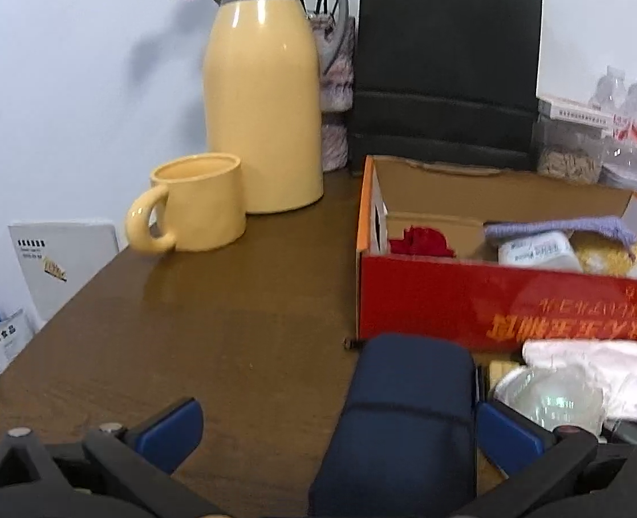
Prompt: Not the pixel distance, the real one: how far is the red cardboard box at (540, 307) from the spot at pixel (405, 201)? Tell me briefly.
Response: Roughly 240 mm.

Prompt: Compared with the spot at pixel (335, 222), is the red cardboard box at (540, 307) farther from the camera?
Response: no

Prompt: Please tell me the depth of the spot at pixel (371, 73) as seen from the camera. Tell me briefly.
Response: About 553 mm.

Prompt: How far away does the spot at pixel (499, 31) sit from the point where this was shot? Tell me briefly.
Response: Roughly 476 mm.

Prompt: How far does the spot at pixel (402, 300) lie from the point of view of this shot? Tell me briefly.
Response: 256 mm.

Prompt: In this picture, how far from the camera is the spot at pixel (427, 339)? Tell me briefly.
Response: The camera is 247 mm from the spot at pixel (427, 339).

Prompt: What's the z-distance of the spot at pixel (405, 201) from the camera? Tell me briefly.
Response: Its depth is about 459 mm.

